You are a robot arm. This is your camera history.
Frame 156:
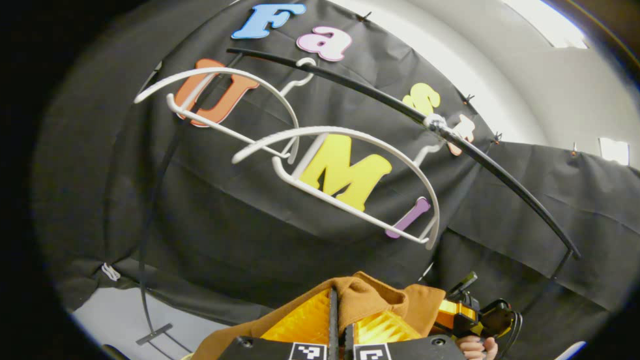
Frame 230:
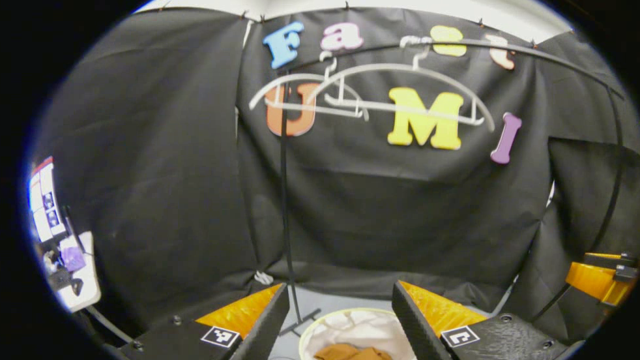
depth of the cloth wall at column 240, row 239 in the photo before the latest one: 771 millimetres
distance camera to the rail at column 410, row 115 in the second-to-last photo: 250 millimetres
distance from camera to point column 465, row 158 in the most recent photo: 426 millimetres
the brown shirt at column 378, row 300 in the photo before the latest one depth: 102 millimetres
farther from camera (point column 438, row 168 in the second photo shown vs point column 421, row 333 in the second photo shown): point column 438, row 168 in the second photo shown
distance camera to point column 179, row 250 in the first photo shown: 719 millimetres
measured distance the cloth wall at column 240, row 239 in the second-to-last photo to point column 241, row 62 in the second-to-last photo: 796 millimetres
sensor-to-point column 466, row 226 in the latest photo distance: 450 millimetres
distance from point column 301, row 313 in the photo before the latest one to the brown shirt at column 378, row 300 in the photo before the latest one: 47 millimetres
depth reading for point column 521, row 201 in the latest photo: 364 millimetres
